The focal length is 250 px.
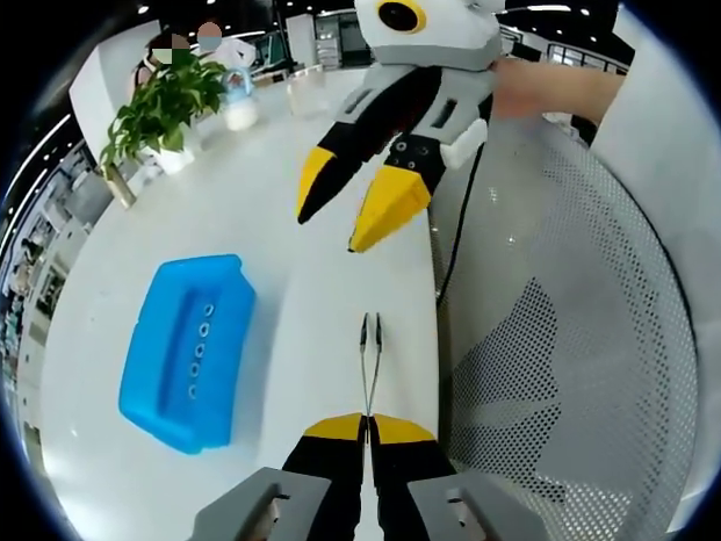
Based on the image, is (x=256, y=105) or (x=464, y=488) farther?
(x=256, y=105)

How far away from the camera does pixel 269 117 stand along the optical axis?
59.6cm

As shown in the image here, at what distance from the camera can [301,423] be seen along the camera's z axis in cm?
16.4

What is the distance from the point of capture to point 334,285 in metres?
0.236

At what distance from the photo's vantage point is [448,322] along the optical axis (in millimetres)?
225

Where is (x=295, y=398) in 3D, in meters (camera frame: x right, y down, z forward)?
(-0.055, 0.104, 0.176)

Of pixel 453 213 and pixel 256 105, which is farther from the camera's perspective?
pixel 256 105

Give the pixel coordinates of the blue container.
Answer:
(153,394)

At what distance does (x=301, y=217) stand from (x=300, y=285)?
10.0 cm

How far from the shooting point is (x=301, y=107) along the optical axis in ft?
1.652

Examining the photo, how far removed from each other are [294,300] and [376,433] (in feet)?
0.547

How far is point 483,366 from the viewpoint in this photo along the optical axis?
181 millimetres

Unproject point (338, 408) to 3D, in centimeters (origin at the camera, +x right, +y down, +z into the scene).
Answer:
(-1.8, 10.7, 16.9)

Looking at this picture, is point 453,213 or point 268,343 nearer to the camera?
point 268,343

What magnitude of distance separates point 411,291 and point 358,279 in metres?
0.053

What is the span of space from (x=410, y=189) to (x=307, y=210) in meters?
0.071

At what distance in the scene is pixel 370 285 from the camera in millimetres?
232

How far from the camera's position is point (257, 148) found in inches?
18.10
